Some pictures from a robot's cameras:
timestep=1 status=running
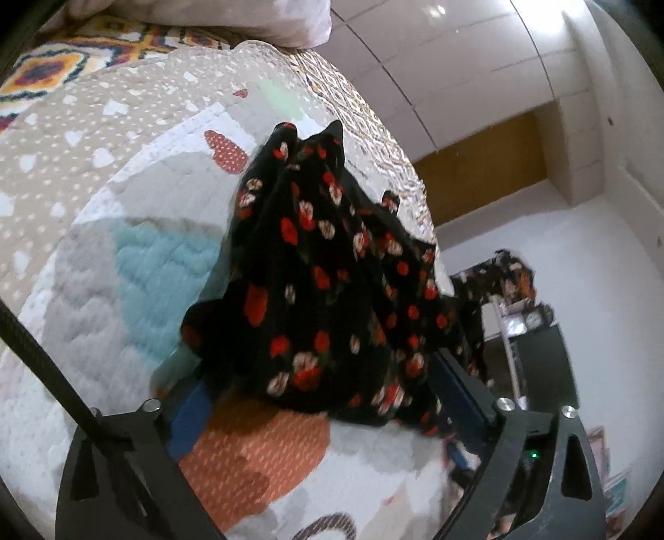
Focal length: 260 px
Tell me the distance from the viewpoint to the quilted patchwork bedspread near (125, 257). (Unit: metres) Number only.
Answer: 0.09
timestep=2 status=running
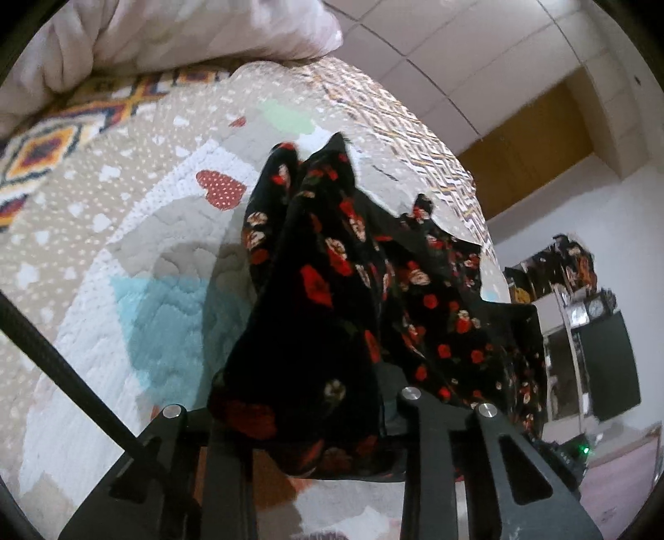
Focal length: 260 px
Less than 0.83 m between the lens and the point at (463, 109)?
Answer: nope
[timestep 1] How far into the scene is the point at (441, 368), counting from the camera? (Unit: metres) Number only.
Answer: 0.10
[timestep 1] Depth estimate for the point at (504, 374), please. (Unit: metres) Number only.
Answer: 1.42
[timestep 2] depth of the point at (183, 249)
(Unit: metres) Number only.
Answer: 0.15
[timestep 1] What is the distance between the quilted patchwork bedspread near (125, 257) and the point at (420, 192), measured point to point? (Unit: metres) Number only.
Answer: 1.23
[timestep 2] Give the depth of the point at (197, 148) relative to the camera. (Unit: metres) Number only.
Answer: 0.19
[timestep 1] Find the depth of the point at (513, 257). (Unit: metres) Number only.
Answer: 1.98
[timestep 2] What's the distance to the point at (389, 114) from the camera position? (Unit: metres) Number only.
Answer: 0.73
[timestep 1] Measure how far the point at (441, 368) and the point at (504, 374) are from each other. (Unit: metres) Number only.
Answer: 1.90
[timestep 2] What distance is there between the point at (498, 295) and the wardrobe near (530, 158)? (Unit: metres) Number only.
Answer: 2.78
